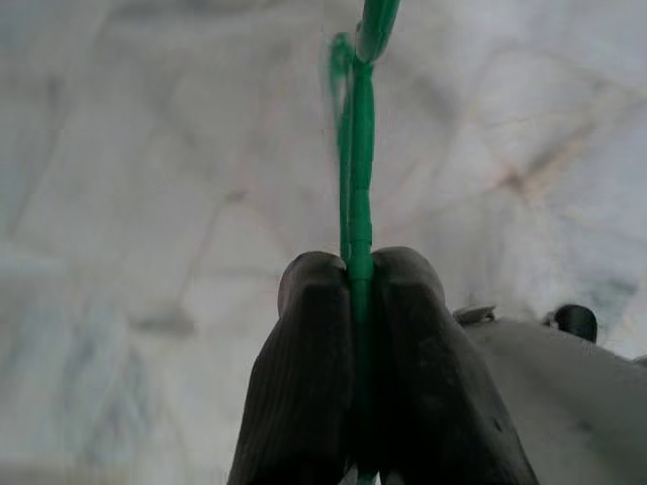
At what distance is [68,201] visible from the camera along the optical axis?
79.9 cm

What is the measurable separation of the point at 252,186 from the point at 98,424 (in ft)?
1.561

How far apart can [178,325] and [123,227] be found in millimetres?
208

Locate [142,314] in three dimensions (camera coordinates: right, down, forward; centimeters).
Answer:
(-31.1, 12.2, 68.3)

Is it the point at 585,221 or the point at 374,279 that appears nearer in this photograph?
the point at 374,279

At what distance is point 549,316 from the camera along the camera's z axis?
2.111 ft

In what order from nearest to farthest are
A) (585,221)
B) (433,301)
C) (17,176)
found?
(433,301) → (585,221) → (17,176)

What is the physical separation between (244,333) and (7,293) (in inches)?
18.55

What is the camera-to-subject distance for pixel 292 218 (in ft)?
2.179

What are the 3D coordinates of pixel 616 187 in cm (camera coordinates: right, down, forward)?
(46.3, -8.8, 64.9)

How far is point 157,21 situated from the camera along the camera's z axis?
0.822m

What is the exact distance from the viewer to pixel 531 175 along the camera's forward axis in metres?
0.654

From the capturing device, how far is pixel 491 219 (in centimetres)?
65.4

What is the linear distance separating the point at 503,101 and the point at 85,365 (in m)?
0.829

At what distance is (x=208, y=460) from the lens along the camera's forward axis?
2.211 feet

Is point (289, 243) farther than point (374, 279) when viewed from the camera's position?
Yes

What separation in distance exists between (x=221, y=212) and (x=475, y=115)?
44.4cm

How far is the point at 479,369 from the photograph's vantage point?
2.45 inches

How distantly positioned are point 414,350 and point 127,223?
2.489 ft

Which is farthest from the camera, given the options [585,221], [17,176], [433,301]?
[17,176]

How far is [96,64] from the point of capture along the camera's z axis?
858 mm

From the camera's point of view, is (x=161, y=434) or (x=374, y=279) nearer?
(x=374, y=279)

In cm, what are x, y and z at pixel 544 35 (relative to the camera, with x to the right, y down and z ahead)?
(35.6, -33.8, 66.2)
